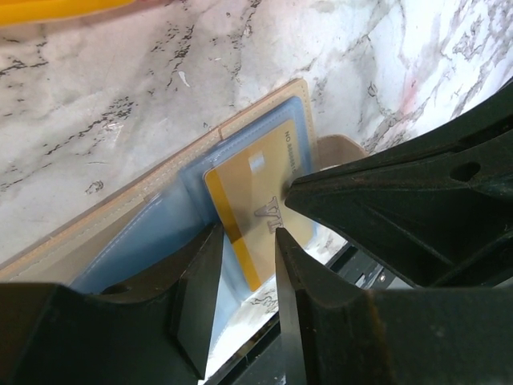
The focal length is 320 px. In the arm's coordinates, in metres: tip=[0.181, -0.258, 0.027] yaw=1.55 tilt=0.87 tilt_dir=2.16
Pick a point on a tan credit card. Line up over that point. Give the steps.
Tan credit card: pixel (246, 186)
Where the gripper would land: (235, 230)
Error right in the picture ~ 0.008 m
Error up in the picture ~ 0.021 m
Picture right, in the arm's axes = (cos(yaw), sin(yaw)) = (cos(1.55), sin(1.55)) = (0.021, 1.000)
Picture up, in the arm's axes = (-sin(yaw), cos(yaw)) = (-1.000, 0.021)
Move = error right * picture right + error up * picture up = 0.008 * (0.021, 1.000) + 0.021 * (-1.000, 0.021) = (-0.021, 0.008) m
Goal = tip + move = (0.181, -0.258) + (-0.021, 0.008) = (0.160, -0.250) m
Distance to move = sqrt((-0.021)**2 + 0.008**2) = 0.022 m
Lined up already (within 0.02 m)? 0.022 >= 0.02, so no
